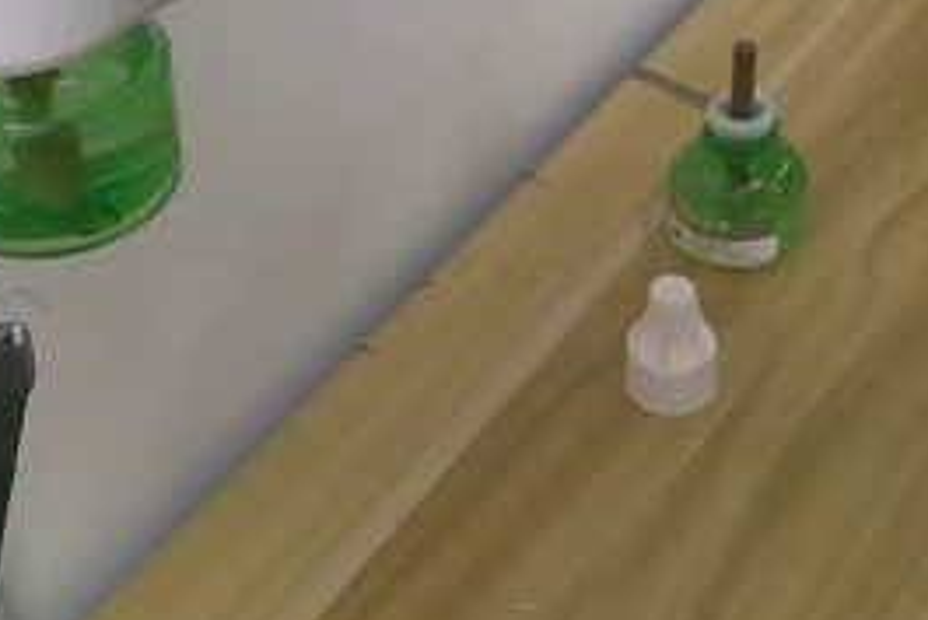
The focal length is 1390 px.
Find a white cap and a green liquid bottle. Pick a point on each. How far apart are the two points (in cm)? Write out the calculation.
White cap: at (670, 345), depth ≈ 39.6 cm
Green liquid bottle: at (740, 176), depth ≈ 42.7 cm
Difference across the image ≈ 5.7 cm
Depth difference = 42.7 − 39.6 = 3.1 cm
Total distance = √(difference across the image² + depth difference²) = √(5.7² + 3.1²) = 6.5 cm
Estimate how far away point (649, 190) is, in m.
0.477
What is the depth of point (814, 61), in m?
0.512
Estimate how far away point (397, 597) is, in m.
0.377
